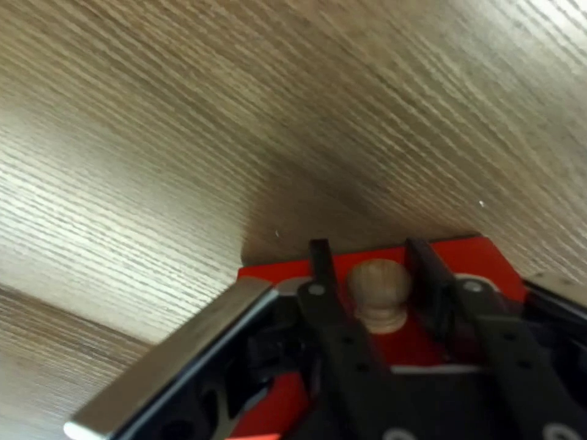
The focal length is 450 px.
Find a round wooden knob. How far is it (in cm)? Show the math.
Pixel: (378, 277)
Edges: (379, 259), (379, 333)
Span in pixels = 333 − 259 = 74 px
Real span ≈ 2.7 cm
Depth = focal length × real span ÷ span in pixels = 450 × 2.7 ÷ 74 = 16.4 cm
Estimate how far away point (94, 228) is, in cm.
20.2
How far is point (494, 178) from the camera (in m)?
0.192
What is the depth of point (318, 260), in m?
0.148
